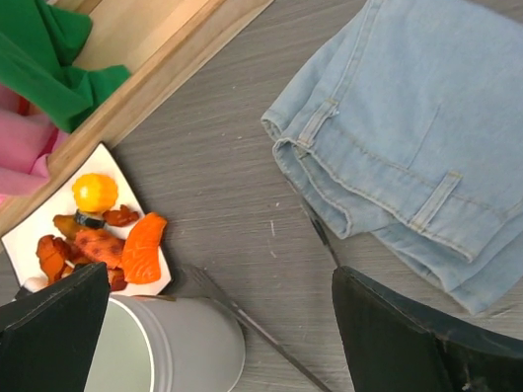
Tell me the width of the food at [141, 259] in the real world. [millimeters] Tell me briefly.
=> The food at [141, 259] has a width of 36 millimeters.
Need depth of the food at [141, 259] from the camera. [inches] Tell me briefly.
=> The food at [141, 259] lies at roughly 16.5 inches from the camera.
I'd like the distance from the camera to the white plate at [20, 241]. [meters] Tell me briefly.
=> In camera coordinates, the white plate at [20, 241] has a depth of 0.528 meters.
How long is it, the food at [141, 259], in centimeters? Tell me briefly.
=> The object referred to as the food at [141, 259] is roughly 7.5 centimeters long.
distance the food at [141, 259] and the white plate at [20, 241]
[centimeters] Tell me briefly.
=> Between the food at [141, 259] and the white plate at [20, 241], the distance is 22.0 centimeters.
